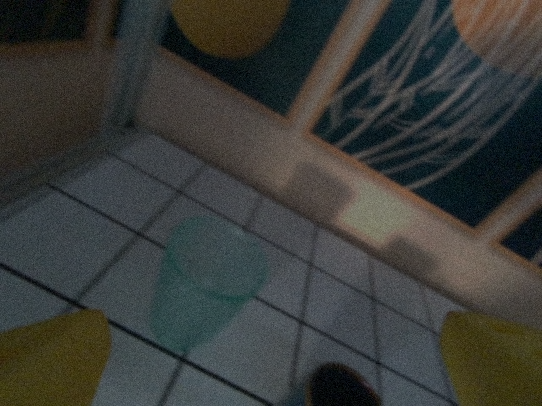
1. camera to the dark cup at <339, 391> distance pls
Its depth is about 248 mm.
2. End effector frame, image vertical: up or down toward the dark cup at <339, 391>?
It has to go down to point at the dark cup at <339, 391>.
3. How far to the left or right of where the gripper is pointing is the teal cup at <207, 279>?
Approximately 54 mm to the left.
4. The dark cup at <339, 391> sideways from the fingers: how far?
I'd say 50 mm to the right.
